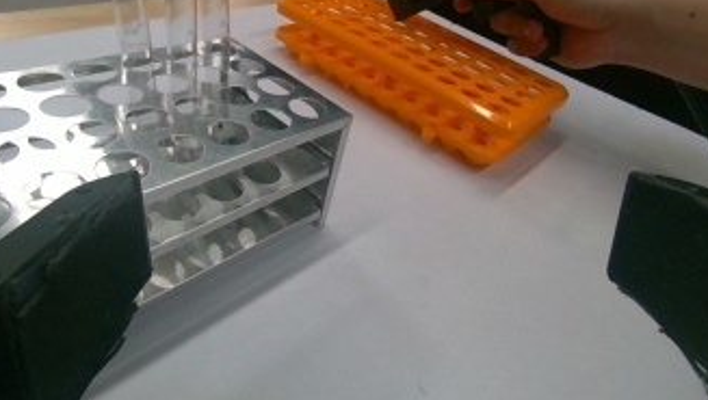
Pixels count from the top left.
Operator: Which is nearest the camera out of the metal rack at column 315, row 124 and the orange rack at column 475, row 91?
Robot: The metal rack sits closer.
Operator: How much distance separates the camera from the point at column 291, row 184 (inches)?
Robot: 9.1 inches from the camera.
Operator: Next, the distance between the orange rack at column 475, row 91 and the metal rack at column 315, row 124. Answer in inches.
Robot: 7.0 inches or so.
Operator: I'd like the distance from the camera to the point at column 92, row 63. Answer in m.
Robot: Somewhere near 0.213 meters.
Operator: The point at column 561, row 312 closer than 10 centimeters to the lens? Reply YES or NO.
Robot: NO
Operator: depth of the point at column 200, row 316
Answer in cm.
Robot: The point at column 200, row 316 sits about 21.2 centimeters away.
